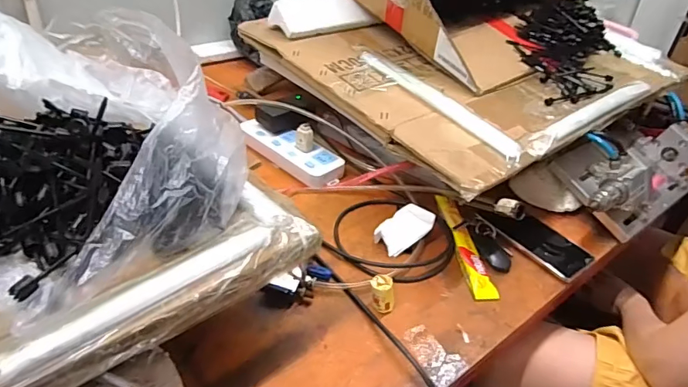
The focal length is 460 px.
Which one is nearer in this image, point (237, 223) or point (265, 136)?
point (237, 223)

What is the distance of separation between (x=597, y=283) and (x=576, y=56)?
1.450 feet

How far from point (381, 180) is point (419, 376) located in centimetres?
33.0

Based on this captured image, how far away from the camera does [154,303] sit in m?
0.360

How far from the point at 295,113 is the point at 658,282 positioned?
80.3 cm

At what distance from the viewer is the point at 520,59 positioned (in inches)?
31.47

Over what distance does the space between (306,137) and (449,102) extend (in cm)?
23.3

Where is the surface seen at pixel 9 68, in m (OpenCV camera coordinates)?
(-0.322, -0.121, 0.452)

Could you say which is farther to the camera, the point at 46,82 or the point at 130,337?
the point at 46,82

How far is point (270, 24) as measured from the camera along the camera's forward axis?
840mm

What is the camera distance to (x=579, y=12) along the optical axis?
850mm

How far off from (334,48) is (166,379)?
580mm

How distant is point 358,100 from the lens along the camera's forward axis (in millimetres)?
679

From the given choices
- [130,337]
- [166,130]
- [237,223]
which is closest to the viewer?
[130,337]

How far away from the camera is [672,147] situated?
30.40 inches

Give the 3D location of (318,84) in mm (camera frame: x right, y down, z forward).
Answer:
(-39, -175, 729)

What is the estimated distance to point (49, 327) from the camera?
1.095 feet

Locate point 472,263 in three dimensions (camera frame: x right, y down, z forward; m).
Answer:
(0.172, 0.093, 0.601)

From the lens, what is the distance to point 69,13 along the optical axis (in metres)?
0.898

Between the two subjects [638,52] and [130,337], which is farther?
[638,52]

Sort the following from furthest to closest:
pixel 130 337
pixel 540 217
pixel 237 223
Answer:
pixel 540 217 → pixel 237 223 → pixel 130 337

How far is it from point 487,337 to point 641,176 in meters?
0.362

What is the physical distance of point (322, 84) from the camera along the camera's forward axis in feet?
2.357
